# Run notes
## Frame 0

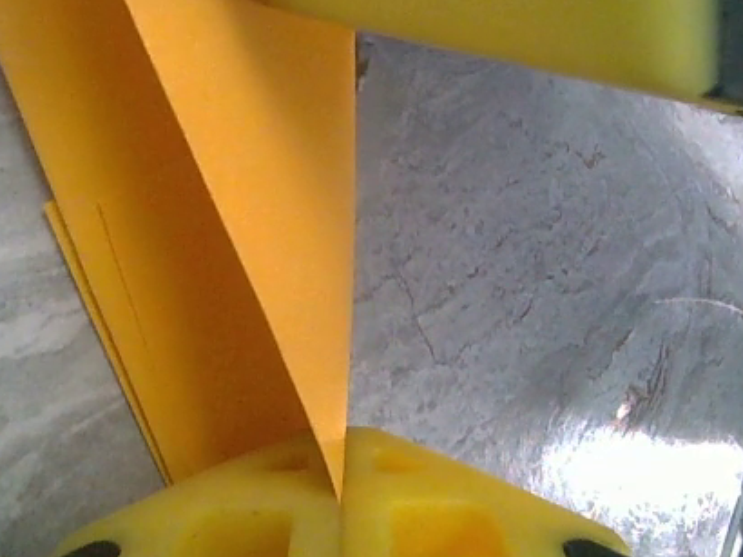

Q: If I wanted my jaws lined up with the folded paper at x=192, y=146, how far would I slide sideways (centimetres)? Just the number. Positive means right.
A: -1.4
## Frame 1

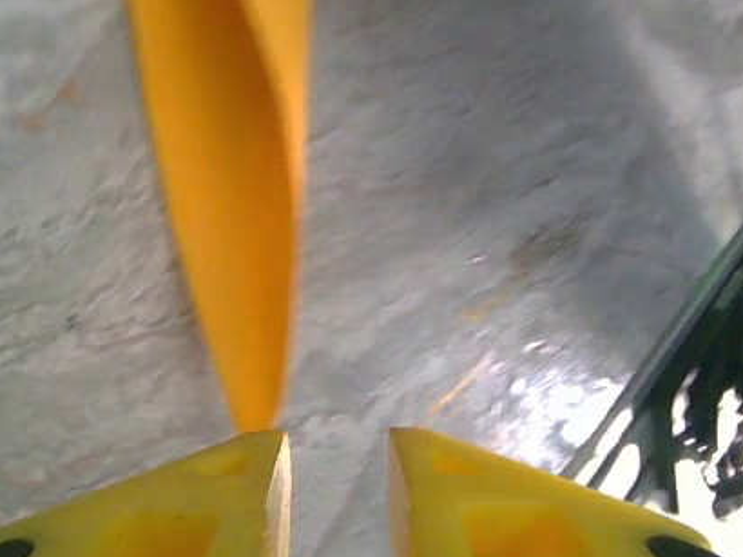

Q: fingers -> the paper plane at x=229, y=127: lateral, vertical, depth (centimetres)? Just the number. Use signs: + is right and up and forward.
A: [-2.0, 2.8, 5.4]
